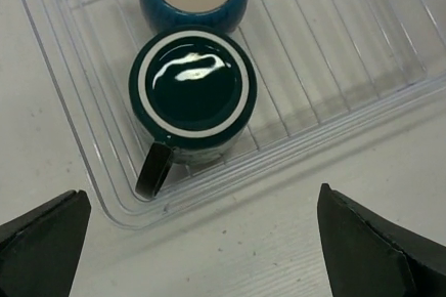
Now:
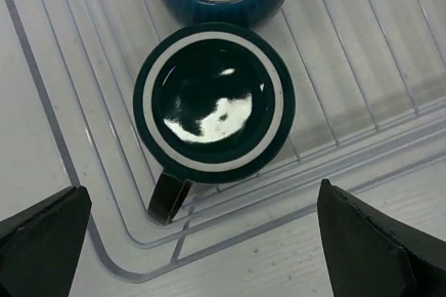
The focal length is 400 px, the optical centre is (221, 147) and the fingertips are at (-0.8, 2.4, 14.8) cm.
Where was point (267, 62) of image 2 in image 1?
[235, 54]
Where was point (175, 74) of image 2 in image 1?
[163, 62]
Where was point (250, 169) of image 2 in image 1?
[224, 137]
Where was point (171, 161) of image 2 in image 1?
[161, 130]
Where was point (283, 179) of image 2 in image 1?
[246, 165]
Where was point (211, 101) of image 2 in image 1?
[191, 82]
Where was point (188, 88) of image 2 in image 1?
[174, 73]
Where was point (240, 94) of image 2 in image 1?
[214, 78]
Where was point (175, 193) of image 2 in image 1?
[160, 169]
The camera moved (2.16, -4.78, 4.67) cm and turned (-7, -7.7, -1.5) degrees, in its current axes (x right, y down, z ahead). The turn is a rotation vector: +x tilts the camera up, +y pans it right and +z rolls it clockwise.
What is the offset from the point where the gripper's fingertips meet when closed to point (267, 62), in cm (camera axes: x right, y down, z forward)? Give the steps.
In image 1: (235, 54)
Lens distortion: small
Without the rotation = (235, 54) rotated by (7, 7.7, 1.5) degrees = (294, 0)
Parallax in y = 0 - 62 = -62 px
Pixels from centre = 0 - 147 = -147 px
Depth = (focal length · move down - pixels from centre · move ahead) / parallax = (400 · (-4.78) - (-147) · 4.67) / (-62) = (-1912 - (-686.49)) / (-62) = -1225.51 / (-62) = 19.8 cm
Right of the camera = (x - centre x) · depth / focal length = (267 - 221) · 19.8 / 400 = 2.3 cm
Down from the camera = (y - centre y) · depth / focal length = (62 - 147) · 19.8 / 400 = -4.2 cm
Offset = (right, down, depth) - fingertips = (2.3, -4.2, 19.8) - (-0.8, 2.4, 14.8) = (3.1, -6.6, 5.0) cm
Between the fingers? no
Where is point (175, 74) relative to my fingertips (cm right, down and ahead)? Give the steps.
In image 1: (163, 62)
Lens distortion: small
Without the rotation = (163, 62) rotated by (7, 7.7, 1.5) degrees = (219, 10)
Parallax in y = 10 - 74 = -64 px
Pixels from centre = 10 - 147 = -137 px
Depth = (focal length · move down - pixels from centre · move ahead) / parallax = (400 · (-4.78) - (-137) · 4.67) / (-64) = (-1912 - (-639.79)) / (-64) = -1272.21 / (-64) = 19.9 cm
Right of the camera = (x - centre x) · depth / focal length = (175 - 221) · 19.9 / 400 = -2.3 cm
Down from the camera = (y - centre y) · depth / focal length = (74 - 147) · 19.9 / 400 = -3.6 cm
Offset = (right, down, depth) - fingertips = (-2.3, -3.6, 19.9) - (-0.8, 2.4, 14.8) = (-1.5, -6.0, 5.1) cm
Between the fingers? no
